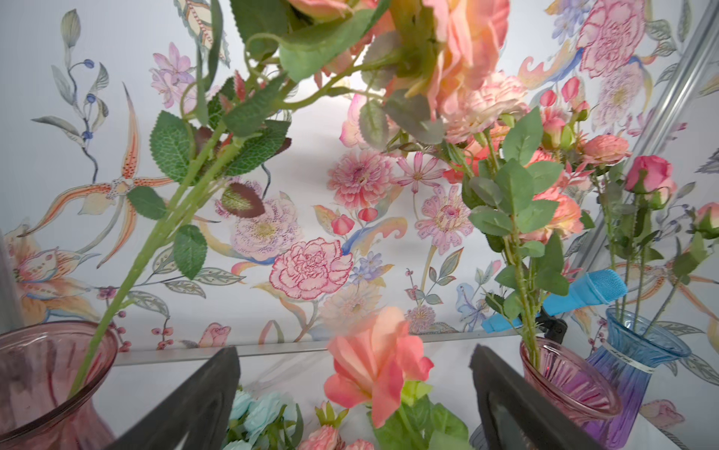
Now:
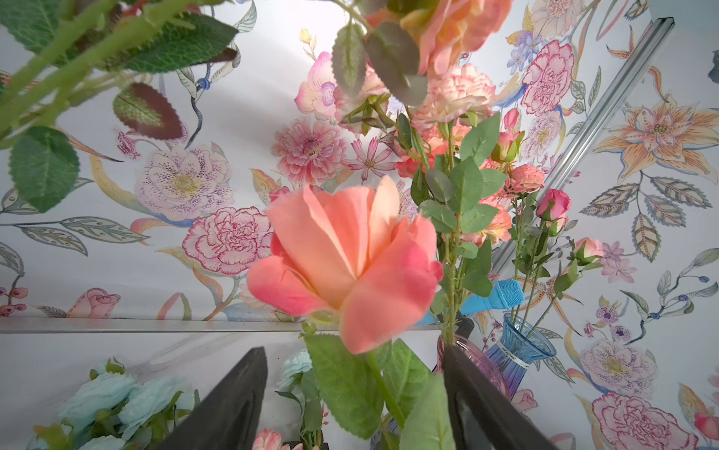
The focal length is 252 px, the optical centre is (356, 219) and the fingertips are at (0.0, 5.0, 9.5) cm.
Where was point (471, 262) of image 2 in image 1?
[541, 260]
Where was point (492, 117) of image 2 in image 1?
[530, 113]
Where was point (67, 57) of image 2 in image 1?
[195, 181]
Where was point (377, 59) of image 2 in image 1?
[396, 116]
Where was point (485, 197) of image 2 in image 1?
[542, 191]
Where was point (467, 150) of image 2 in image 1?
[511, 149]
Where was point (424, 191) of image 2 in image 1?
[474, 196]
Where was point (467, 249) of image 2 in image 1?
[531, 248]
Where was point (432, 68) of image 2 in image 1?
[443, 112]
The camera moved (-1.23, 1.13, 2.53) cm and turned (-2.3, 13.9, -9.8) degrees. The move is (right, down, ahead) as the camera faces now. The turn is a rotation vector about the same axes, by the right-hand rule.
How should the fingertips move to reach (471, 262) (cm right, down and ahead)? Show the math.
Same point in image 1: (541, 260)
Lens distortion: small
Without the rotation = (541, 260) rotated by (2.3, -13.9, 9.8) degrees = (452, 267)
Disparity in x = 452 − 471 = -19 px
Pixels from centre = 452 − 356 = 96 px
Depth = (focal length × move right − pixels from centre × move ahead) ÷ disparity = (252 × (-1.23) − 96 × 2.53) ÷ (-19) = (-309.96 − 242.88) ÷ (-19) = -552.84 ÷ (-19) = 29.1 cm
Right of the camera ≈ 13.3 cm
Down from the camera ≈ 4.6 cm
From the fingertips = (right, down, depth) − fingertips = (13.3, 4.6, 29.1) − (0.0, 5.0, 9.5) = (13.3, -0.4, 19.6) cm
Between the fingers? no
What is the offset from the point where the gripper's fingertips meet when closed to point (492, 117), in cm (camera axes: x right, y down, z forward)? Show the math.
Same point in image 1: (530, 113)
Lens distortion: small
Without the rotation = (530, 113) rotated by (2.3, -13.9, 9.8) degrees = (467, 138)
Disparity in x = 467 − 492 = -25 px
Pixels from centre = 467 − 356 = 111 px
Depth = (focal length × move right − pixels from centre × move ahead) ÷ disparity = (252 × (-1.23) − 111 × 2.53) ÷ (-25) = (-309.96 − 280.83) ÷ (-25) = -590.79 ÷ (-25) = 23.6 cm
Right of the camera ≈ 12.8 cm
Down from the camera ≈ -9.0 cm
From the fingertips = (right, down, depth) − fingertips = (12.8, -9.0, 23.6) − (0.0, 5.0, 9.5) = (12.8, -14.0, 14.1) cm
Between the fingers? no
